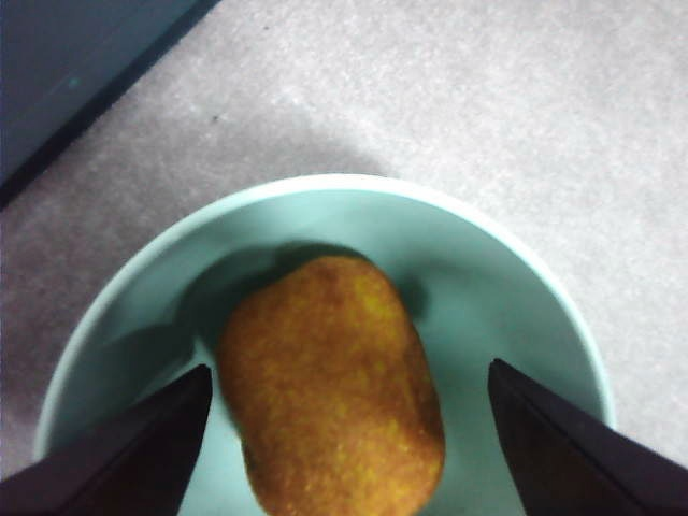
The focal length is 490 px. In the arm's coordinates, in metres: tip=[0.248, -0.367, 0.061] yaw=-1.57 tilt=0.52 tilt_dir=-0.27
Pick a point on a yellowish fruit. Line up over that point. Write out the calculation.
Yellowish fruit: at (330, 387)
Going straight down, the gripper lands at: (356, 376)
Error right in the picture ≈ -0.008 m
Error up in the picture ≈ -0.002 m
Picture right, in the arm's axes = (cos(yaw), sin(yaw)) = (cos(-1.57), sin(-1.57)) = (0.001, -1.000)
Picture up, in the arm's axes = (-sin(yaw), cos(yaw)) = (1.000, 0.001)
Move = error right × picture right + error up × picture up = -0.008 × (0.001, -1.000) + (-0.002) × (1.000, 0.001) = (-0.002, 0.008) m
Target = tip + move = (0.248, -0.367) + (-0.002, 0.008) = (0.246, -0.359) m
Length of the move = √((-0.002)² + 0.008²) = 0.008 m
Lined up to begin with (within 0.02 m)? 0.008 < 0.02, so yes
